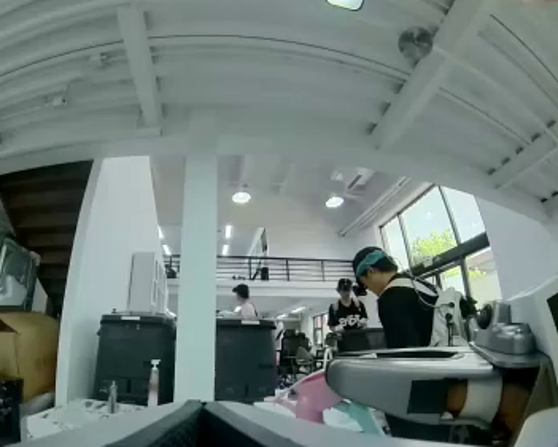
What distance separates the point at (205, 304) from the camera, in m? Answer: 1.19
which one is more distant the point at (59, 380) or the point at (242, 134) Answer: point at (242, 134)
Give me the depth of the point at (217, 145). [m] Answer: 1.74
